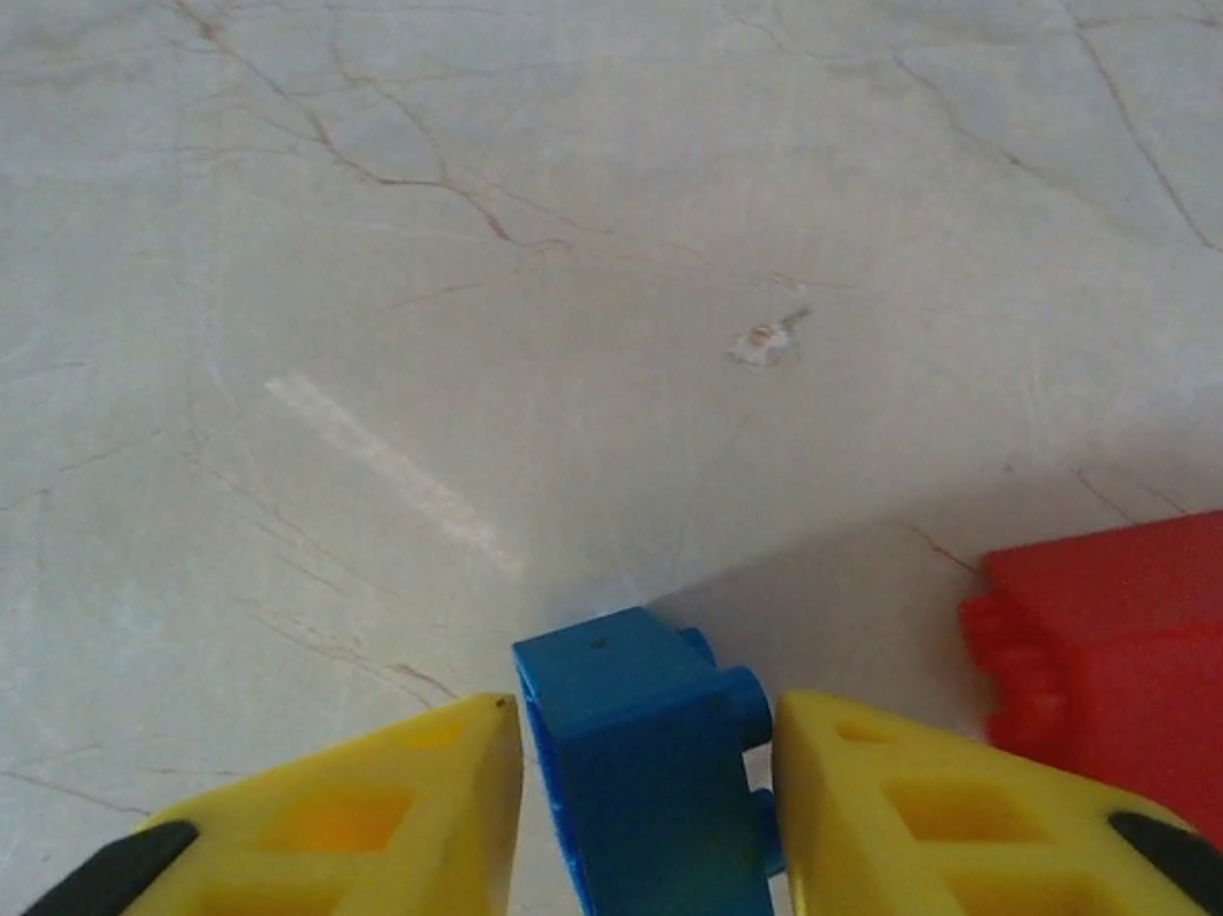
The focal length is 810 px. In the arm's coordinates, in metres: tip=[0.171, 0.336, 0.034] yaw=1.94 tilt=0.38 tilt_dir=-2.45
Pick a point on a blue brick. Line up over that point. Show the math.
Blue brick: pixel (631, 777)
Going straight down, the gripper lands at: (644, 734)
Error right in the picture ~ -0.001 m
Error up in the picture ~ 0.001 m
Picture right, in the arm's axes = (cos(yaw), sin(yaw)) = (cos(1.94), sin(1.94)) = (-0.361, 0.933)
Picture up, in the arm's axes = (-sin(yaw), cos(yaw)) = (-0.933, -0.361)
Move = error right * picture right + error up * picture up = -0.001 * (-0.361, 0.933) + 0.001 * (-0.933, -0.361) = (-0.001, -0.001) m
Goal = tip + move = (0.171, 0.336) + (-0.001, -0.001) = (0.170, 0.335) m
Length of the move = sqrt((-0.001)**2 + (-0.001)**2) = 0.001 m
Already lined up (within 0.02 m)? 0.001 < 0.02, so yes
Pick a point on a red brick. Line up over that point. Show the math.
Red brick: pixel (1154, 656)
Going straight down, the gripper lands at: (644, 734)
Error right in the picture ~ 0.051 m
Error up in the picture ~ 0.015 m
Picture right, in the arm's axes = (cos(yaw), sin(yaw)) = (cos(1.94), sin(1.94)) = (-0.361, 0.933)
Picture up, in the arm's axes = (-sin(yaw), cos(yaw)) = (-0.933, -0.361)
Move = error right * picture right + error up * picture up = 0.051 * (-0.361, 0.933) + 0.015 * (-0.933, -0.361) = (-0.032, 0.042) m
Goal = tip + move = (0.171, 0.336) + (-0.032, 0.042) = (0.139, 0.378) m
Length of the move = sqrt((-0.032)**2 + 0.042**2) = 0.053 m
Already lined up (within 0.02 m)? 0.053 >= 0.02, so no
